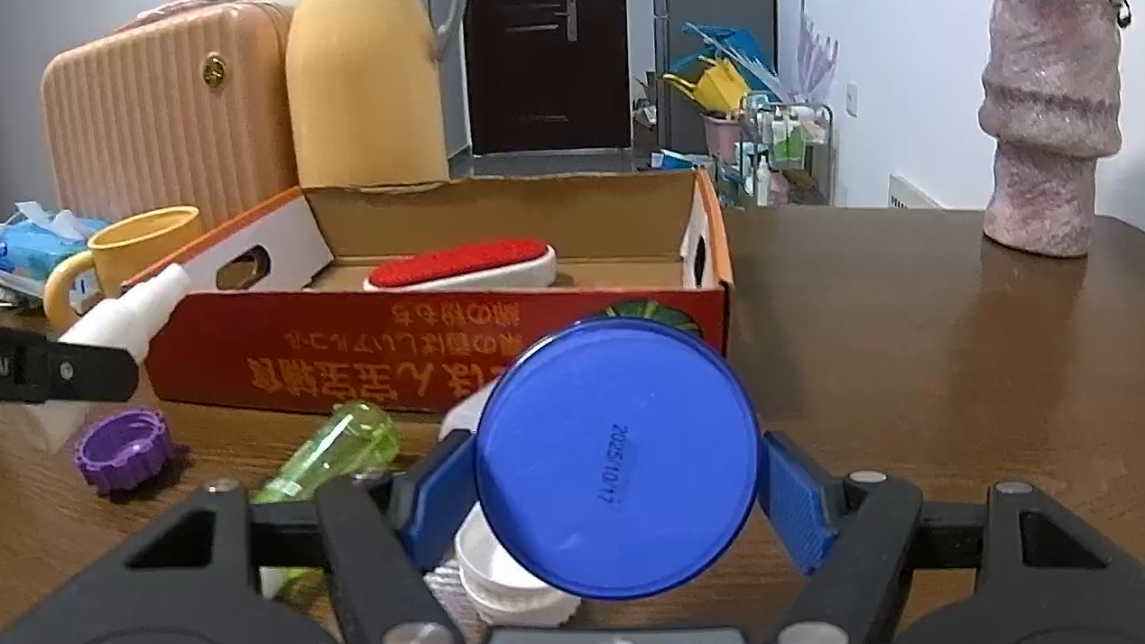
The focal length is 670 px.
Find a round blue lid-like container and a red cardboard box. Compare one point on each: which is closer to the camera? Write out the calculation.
Round blue lid-like container: pixel (619, 434), depth ≈ 13.5 cm
Red cardboard box: pixel (279, 325), depth ≈ 29.4 cm
Compare the depths: 13.5 < 29.4
Closer to the camera: round blue lid-like container
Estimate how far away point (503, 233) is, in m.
0.51
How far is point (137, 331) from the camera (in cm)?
19.9
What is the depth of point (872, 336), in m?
0.38
